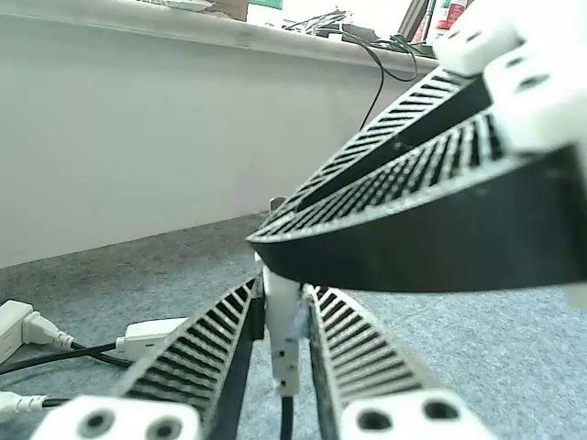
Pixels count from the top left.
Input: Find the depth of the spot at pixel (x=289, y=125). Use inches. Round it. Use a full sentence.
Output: In this image, the depth of the spot at pixel (x=289, y=125) is roughly 25 inches.
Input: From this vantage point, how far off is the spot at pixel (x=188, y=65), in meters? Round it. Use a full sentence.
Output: The depth of the spot at pixel (x=188, y=65) is 0.50 meters.
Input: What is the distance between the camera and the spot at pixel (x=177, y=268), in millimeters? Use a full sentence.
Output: The range from the camera to the spot at pixel (x=177, y=268) is 452 millimeters.
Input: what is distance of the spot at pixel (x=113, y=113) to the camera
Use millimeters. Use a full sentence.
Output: The estimated depth of the spot at pixel (x=113, y=113) from the camera is 451 millimeters.
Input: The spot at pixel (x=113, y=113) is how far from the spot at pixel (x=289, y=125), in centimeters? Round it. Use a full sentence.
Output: The 3D distance between the spot at pixel (x=289, y=125) and the spot at pixel (x=113, y=113) comes to 27 centimeters.
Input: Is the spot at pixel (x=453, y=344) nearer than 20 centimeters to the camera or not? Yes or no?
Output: no
